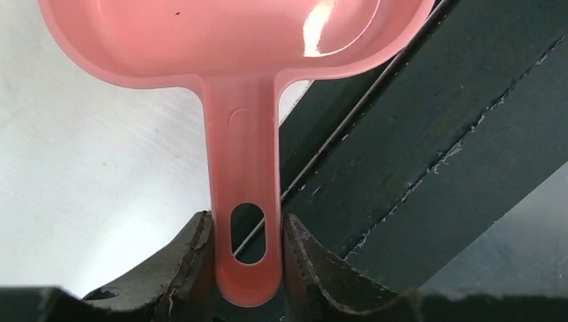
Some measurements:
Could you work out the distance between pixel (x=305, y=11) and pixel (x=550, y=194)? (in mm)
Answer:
227
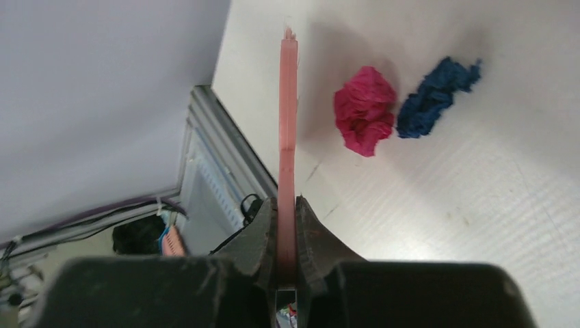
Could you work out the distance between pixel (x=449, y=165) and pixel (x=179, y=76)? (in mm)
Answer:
374
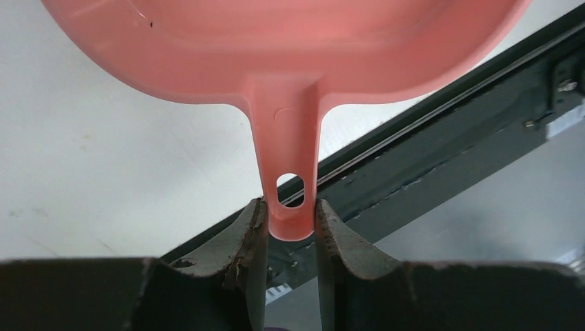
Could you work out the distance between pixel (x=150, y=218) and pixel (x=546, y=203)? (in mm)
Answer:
576
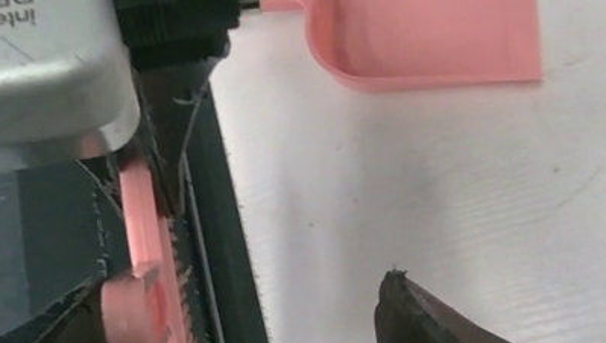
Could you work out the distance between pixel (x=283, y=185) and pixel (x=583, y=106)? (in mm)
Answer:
167
